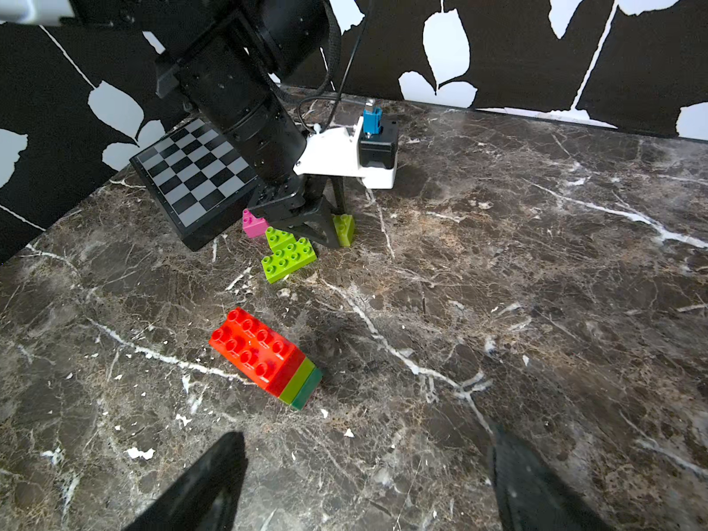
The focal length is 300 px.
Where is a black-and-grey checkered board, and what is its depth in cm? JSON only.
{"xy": [196, 168], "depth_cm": 47.1}
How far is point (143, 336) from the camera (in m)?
0.353
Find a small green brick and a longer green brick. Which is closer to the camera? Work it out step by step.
Small green brick: pixel (290, 259), depth ≈ 35.6 cm
Longer green brick: pixel (311, 384), depth ≈ 23.5 cm
Compare the depths: 23.5 < 35.6
Closer: longer green brick
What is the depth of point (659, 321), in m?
0.255
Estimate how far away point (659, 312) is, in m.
0.259
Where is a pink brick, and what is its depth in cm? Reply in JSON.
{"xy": [255, 229], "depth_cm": 39.6}
